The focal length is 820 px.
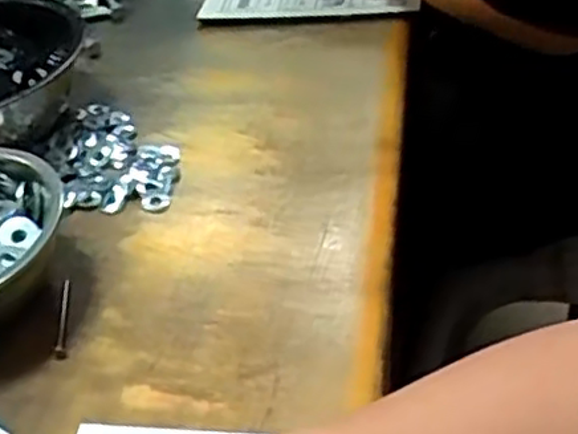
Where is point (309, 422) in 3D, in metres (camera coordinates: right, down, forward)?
(0.012, 0.123, 0.493)

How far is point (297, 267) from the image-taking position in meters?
0.59

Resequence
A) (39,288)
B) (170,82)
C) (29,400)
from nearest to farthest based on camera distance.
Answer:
(29,400) < (39,288) < (170,82)

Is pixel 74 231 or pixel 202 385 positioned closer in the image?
pixel 202 385

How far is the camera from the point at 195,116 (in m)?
0.77

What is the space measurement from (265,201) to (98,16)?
1.347ft

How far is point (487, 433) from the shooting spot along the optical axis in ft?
1.04

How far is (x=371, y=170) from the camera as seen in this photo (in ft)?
2.25

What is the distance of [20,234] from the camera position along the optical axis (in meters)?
0.55

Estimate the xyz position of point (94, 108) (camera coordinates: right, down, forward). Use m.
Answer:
(-0.184, -0.104, 0.770)

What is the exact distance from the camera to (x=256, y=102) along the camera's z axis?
77.8cm

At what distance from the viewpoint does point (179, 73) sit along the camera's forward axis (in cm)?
83.3

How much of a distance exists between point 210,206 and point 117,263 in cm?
9.3

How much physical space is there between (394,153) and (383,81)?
0.13 meters

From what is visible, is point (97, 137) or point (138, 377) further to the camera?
point (97, 137)

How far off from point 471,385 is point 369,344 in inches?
7.59

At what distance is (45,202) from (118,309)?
0.09 m

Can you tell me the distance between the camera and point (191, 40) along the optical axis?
898 millimetres

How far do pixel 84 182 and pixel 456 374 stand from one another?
0.42m

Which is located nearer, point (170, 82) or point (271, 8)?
point (170, 82)

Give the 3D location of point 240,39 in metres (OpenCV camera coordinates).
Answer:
(-0.054, -0.187, 0.891)

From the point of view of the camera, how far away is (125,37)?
2.954 ft

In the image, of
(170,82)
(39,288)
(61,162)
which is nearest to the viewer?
(39,288)
